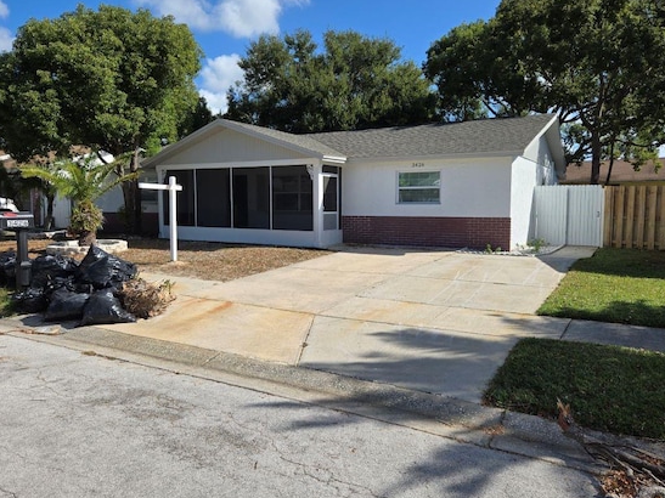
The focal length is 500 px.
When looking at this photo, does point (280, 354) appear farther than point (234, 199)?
No

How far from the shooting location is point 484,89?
25.6 meters

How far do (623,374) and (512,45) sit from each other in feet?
72.6

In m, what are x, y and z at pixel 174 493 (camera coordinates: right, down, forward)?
(-0.95, 1.47, 3.01)

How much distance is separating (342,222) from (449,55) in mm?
14997

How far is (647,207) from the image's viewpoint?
13743mm

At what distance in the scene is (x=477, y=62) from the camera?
79.9 ft

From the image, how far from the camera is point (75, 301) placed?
7.10 m

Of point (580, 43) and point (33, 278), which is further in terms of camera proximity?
point (580, 43)

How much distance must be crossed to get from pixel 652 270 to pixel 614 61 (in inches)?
582

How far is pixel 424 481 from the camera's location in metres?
3.14

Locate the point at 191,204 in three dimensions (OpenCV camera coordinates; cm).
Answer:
(-506, -160, 1786)

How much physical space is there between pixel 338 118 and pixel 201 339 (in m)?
23.1

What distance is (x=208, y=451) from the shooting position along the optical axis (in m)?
3.53

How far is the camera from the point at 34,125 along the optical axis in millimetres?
13896

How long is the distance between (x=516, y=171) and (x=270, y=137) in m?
7.01

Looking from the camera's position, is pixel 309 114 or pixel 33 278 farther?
pixel 309 114

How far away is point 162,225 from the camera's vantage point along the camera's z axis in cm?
1776

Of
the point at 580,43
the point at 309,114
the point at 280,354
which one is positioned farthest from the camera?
the point at 309,114

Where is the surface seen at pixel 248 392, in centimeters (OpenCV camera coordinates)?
(-78, 134, 467)

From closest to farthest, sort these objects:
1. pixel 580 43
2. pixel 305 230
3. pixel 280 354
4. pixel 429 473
pixel 429 473 → pixel 280 354 → pixel 305 230 → pixel 580 43

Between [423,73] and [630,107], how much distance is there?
10.7m

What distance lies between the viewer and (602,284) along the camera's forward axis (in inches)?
338
